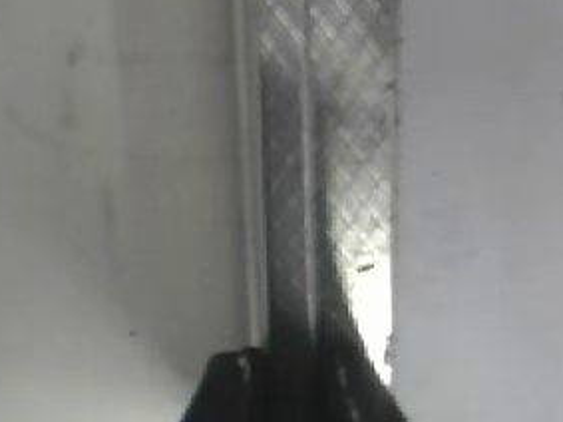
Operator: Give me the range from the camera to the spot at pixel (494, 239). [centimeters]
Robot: 11.5 centimeters
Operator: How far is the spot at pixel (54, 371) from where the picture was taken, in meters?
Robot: 0.122 meters
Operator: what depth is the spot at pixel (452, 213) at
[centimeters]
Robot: 11.2 centimeters
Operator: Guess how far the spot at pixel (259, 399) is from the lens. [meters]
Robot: 0.105 meters
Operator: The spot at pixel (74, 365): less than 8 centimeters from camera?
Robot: No
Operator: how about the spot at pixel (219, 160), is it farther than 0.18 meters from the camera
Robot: No
